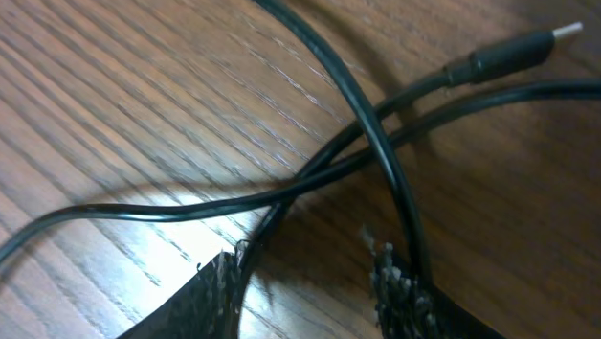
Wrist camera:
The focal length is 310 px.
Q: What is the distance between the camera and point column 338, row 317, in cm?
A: 10.4 cm.
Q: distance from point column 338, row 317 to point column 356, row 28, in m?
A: 0.093 m.
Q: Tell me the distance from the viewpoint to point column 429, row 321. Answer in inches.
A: 2.4 in.
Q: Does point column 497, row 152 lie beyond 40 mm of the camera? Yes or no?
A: Yes.
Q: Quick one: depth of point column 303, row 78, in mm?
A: 98 mm.
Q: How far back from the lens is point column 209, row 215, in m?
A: 0.106 m.
